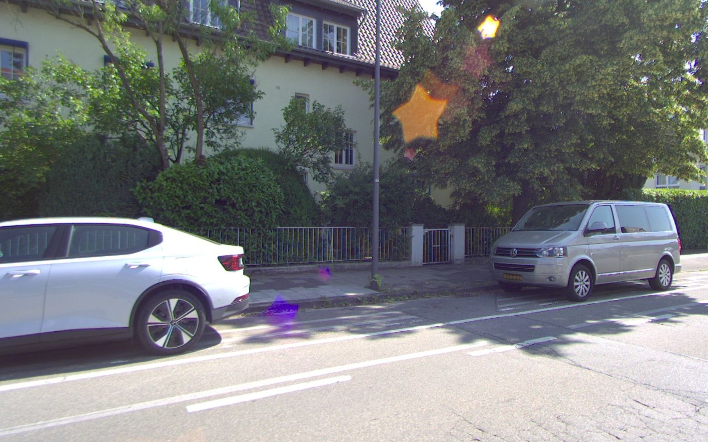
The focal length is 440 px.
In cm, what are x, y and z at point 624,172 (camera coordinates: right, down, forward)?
(1122, -195, 1796)

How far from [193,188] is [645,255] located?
9943 mm

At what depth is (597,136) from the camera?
13.2m

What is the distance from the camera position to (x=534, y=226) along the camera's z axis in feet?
29.6

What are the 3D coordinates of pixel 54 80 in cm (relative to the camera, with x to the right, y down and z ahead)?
(-729, -331, 1091)

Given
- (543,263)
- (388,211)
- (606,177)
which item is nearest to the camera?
(543,263)

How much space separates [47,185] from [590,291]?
1105cm

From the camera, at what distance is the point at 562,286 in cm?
826

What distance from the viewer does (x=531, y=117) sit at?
12.7 m

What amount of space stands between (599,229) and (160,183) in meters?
9.01

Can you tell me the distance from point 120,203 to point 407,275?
21.0 ft

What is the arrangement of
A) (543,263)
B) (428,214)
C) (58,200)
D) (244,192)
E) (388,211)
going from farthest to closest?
(428,214), (388,211), (244,192), (58,200), (543,263)

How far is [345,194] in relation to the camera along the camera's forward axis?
38.6ft

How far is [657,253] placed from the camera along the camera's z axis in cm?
1006

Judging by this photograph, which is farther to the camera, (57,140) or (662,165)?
(662,165)

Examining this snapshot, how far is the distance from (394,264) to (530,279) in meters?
4.43

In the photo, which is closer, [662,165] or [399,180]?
[399,180]

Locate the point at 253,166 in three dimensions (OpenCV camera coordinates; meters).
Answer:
(-2.41, -1.27, 10.73)

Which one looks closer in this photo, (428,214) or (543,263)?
(543,263)

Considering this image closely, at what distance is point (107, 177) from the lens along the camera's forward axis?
9135mm

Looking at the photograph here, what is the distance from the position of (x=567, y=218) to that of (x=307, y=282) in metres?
6.04

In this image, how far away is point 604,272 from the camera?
8735 millimetres

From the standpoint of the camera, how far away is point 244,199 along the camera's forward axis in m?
10.3
